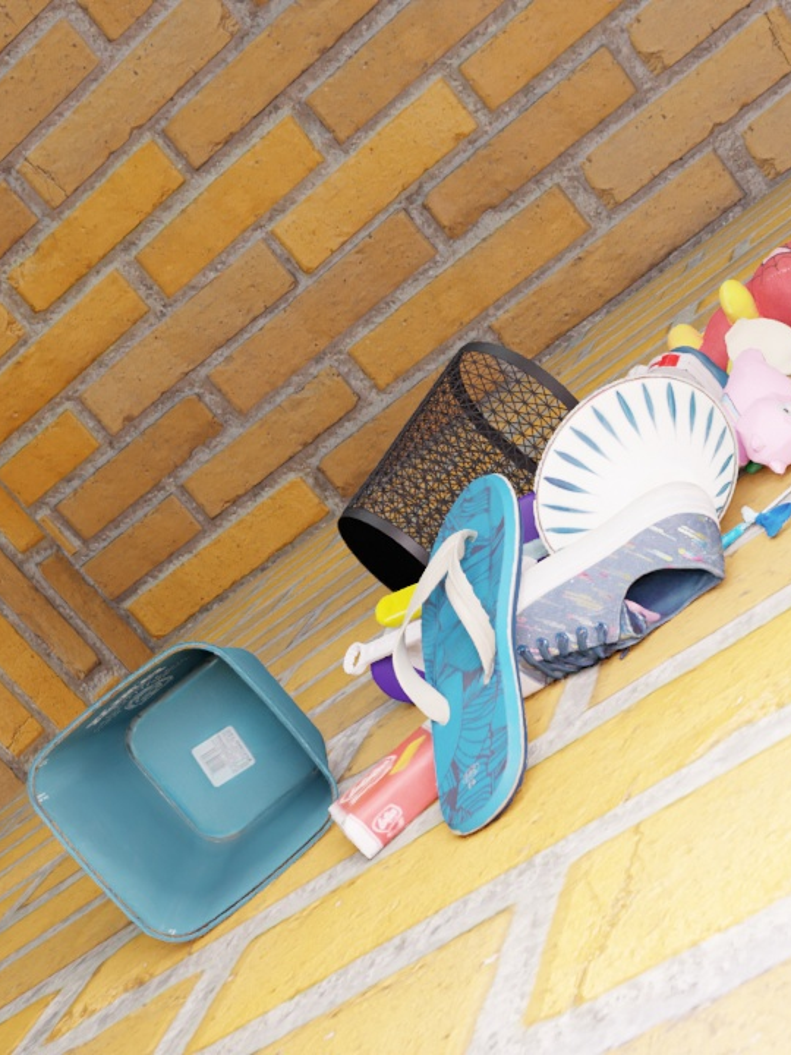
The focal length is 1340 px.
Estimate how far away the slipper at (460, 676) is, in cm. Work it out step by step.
Edges: (467, 486), (474, 833)
Real size across the line of sight ~ 24.1 cm
Size in the image = sqrt((474 - 467)**2 + (833 - 486)**2) = 347 px
Depth = focal length * real size / size in the image = 1340 * 24.1 / 347 = 93.1 cm
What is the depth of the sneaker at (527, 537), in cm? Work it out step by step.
Edges: (535, 513), (380, 691)
Real size across the line of sight ~ 22.2 cm
Size in the image = sqrt((535 - 380)**2 + (691 - 513)**2) = 236 px
Depth = focal length * real size / size in the image = 1340 * 22.2 / 236 = 126.1 cm
